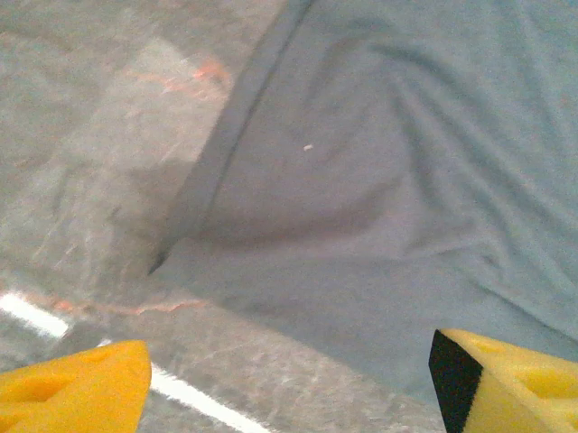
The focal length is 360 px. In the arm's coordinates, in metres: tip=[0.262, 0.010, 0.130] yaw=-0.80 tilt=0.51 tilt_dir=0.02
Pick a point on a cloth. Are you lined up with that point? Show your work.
Cloth: pixel (377, 198)
Going straight down, the gripper lands at: (217, 260)
Offset right in the image ≈ 0.106 m
Offset up in the image ≈ 0.034 m
Image right, in the arm's axes = (cos(yaw), sin(yaw)) = (cos(-0.80), sin(-0.80)) = (0.697, -0.717)
Image up, in the arm's axes = (-sin(yaw), cos(yaw)) = (0.717, 0.697)
Move = offset right * image right + offset up * image up = 0.106 * (0.697, -0.717) + 0.034 * (0.717, 0.697) = (0.098, -0.052) m
Target = tip + move = (0.262, 0.010) + (0.098, -0.052) = (0.360, -0.042) m
Length of the move = sqrt(0.098^2 + (-0.052)^2) = 0.111 m
Lined up (within 0.02 m)? 0.111 >= 0.02, so no
